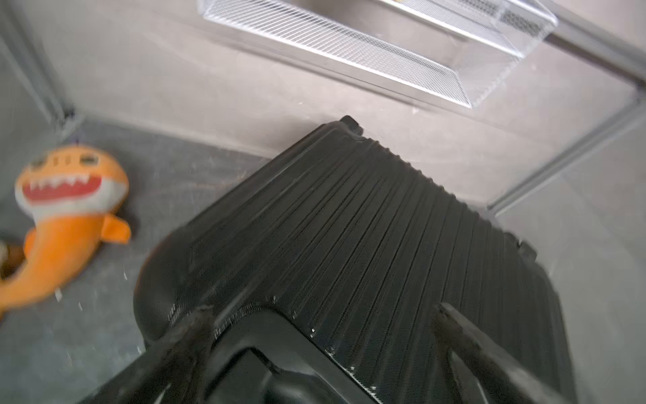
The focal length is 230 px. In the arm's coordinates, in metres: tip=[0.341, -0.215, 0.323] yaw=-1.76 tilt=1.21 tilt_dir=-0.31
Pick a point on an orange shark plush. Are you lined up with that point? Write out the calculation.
Orange shark plush: pixel (66, 216)
Spot straight below the gripper: (282, 359)
Offset right in the image ~ -0.283 m
Offset up in the image ~ 0.156 m
Image right, in the arm's axes = (cos(yaw), sin(yaw)) = (cos(-1.76), sin(-1.76)) = (-0.188, -0.982)
Image up, in the arm's axes = (-sin(yaw), cos(yaw)) = (0.982, -0.188)
Move = offset right * image right + offset up * image up = -0.283 * (-0.188, -0.982) + 0.156 * (0.982, -0.188) = (0.206, 0.249) m
Goal = tip + move = (0.341, -0.215) + (0.206, 0.249) = (0.547, 0.034) m
Length of the move = sqrt(0.206**2 + 0.249**2) = 0.323 m
Lined up (within 0.02 m)? 0.323 >= 0.02, so no
